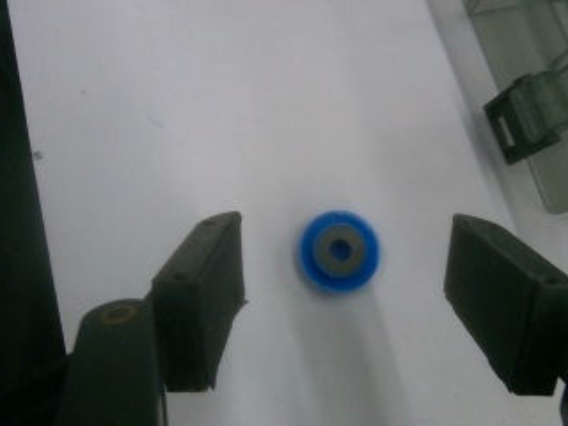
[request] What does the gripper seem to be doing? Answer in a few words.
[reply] Picking up a small round part
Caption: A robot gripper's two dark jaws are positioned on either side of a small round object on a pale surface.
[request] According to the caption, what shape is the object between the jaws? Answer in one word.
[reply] Round
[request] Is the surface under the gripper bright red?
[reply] No, the surface is white or pale grey.
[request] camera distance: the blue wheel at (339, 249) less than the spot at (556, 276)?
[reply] no
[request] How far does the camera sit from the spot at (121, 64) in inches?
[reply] 6.2
